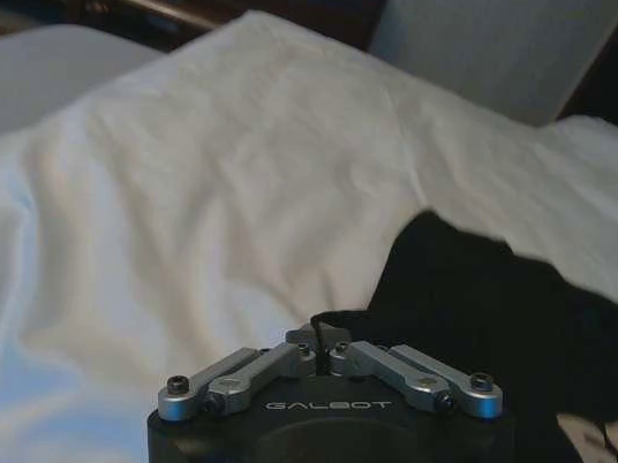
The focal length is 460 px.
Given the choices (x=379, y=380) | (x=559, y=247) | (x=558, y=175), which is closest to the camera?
(x=379, y=380)

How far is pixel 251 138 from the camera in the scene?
20.01 inches

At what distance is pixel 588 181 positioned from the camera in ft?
2.881

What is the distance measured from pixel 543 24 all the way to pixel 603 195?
113.68 inches

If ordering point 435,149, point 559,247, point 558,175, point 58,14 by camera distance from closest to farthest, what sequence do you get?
point 559,247
point 435,149
point 558,175
point 58,14

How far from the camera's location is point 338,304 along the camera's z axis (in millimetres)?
326

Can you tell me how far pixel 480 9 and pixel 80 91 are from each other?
2.981 meters

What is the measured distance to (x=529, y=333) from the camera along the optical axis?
35.8 centimetres

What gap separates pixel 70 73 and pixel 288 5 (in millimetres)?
1992

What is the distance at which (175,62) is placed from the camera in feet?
2.391

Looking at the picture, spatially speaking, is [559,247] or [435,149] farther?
[435,149]

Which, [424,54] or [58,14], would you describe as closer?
[58,14]

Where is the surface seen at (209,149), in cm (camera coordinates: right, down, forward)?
(-9.8, -8.1, 44.3)

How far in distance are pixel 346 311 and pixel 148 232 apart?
14.7cm

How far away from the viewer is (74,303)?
0.790ft

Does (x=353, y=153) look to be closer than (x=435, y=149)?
Yes

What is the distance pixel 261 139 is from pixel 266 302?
0.268 meters

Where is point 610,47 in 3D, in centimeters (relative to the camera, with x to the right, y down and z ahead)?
(199.8, -122.2, 308.6)

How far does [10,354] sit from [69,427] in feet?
0.165

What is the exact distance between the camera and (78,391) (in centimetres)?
20.1

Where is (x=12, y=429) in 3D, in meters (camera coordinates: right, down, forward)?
(-0.123, 0.082, 0.182)

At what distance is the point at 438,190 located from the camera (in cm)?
57.3

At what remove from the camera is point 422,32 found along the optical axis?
318.1cm
